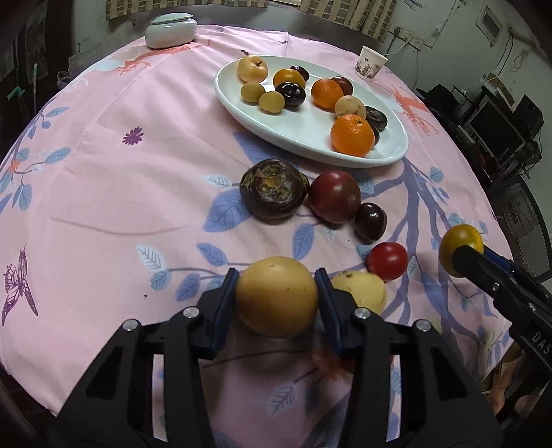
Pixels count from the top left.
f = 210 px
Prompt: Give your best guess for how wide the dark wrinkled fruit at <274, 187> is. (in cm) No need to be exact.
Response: Close to 5 cm.

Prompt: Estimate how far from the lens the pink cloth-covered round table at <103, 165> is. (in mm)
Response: Somewhere near 145 mm.

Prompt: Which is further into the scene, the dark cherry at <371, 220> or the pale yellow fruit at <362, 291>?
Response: The dark cherry sits farther back.

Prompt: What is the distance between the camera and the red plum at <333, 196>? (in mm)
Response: 139 mm, roughly.

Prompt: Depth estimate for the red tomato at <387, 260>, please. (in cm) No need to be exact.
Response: I'd say 13 cm.

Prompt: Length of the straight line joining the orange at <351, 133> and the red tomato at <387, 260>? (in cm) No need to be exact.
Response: Approximately 12 cm.

